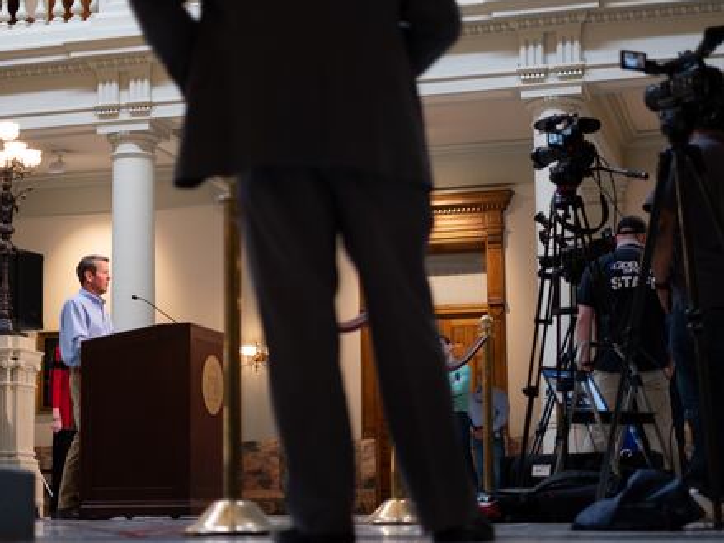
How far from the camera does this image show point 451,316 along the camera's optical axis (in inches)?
661

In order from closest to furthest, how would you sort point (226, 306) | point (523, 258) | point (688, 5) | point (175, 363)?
1. point (226, 306)
2. point (175, 363)
3. point (688, 5)
4. point (523, 258)

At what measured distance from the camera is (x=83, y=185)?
1838 centimetres

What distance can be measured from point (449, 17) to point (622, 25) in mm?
10490

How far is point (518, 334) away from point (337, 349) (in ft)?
44.8

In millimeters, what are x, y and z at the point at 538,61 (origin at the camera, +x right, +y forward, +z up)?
(1555, 13196, 1846)

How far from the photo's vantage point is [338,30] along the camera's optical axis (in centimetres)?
280

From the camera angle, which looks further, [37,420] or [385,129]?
[37,420]

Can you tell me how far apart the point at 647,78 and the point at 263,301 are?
36.5 feet

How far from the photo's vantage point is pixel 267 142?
2.72 metres

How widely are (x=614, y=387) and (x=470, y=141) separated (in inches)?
371

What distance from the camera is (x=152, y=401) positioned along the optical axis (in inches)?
333

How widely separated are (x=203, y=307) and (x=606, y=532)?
14065 millimetres

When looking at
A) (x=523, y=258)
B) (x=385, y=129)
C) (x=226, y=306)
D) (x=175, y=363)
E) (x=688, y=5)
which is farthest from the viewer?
(x=523, y=258)

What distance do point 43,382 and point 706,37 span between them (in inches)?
595

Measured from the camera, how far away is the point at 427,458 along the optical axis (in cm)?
277

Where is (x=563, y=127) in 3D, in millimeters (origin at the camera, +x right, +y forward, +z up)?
(952, 7083, 679)

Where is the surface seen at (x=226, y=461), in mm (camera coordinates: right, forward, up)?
(-351, 3873, -492)

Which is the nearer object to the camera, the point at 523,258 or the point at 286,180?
the point at 286,180

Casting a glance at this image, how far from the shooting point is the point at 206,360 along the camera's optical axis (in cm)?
880

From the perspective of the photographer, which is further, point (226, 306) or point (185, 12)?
point (226, 306)

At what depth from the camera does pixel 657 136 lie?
53.6 feet

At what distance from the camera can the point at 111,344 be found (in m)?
8.65
